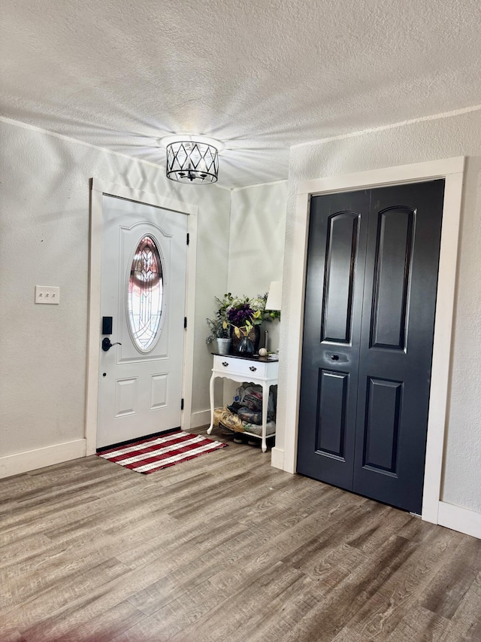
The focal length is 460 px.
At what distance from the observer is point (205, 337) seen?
4.62m

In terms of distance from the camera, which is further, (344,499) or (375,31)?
(344,499)

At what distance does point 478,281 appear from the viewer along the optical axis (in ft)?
8.57

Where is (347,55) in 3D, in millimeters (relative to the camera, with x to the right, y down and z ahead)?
(495, -1227, 2121)

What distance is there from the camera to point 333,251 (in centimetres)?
324

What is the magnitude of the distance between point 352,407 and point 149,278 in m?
2.07

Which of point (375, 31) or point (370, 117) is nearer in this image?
point (375, 31)

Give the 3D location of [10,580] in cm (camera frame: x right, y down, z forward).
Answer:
(-103, 116, 204)

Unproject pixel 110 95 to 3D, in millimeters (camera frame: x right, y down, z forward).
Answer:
(-747, -1294, 2641)

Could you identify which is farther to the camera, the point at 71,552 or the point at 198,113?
the point at 198,113

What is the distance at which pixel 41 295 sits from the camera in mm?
3305

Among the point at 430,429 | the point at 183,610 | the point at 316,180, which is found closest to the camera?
the point at 183,610

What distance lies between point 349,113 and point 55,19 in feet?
5.49

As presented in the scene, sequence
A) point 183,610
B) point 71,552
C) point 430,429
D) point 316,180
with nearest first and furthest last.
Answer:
point 183,610 < point 71,552 < point 430,429 < point 316,180

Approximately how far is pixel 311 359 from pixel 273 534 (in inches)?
49.7

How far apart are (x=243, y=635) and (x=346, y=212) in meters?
2.52

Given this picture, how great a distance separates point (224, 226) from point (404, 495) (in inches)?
119

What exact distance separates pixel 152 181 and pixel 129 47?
1.98 meters

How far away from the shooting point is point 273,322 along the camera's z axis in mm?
4469

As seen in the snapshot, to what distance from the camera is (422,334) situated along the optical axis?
2809mm

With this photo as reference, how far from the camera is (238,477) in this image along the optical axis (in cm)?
334

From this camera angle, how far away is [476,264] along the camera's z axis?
8.59ft

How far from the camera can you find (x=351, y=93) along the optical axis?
251cm
